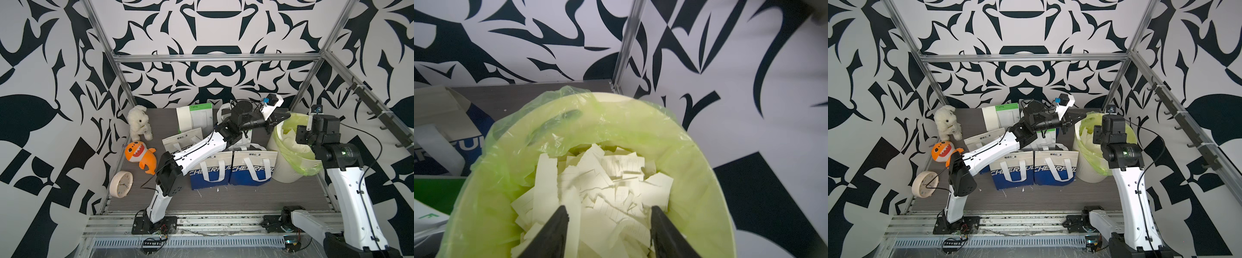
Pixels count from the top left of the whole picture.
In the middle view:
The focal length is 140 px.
[request] How far is the green-lined bin at (x=703, y=160) laterally from where the fingertips are (meters)? No need to be exact. Reply in plain English.
[reply] 0.11 m to the right, approximately.
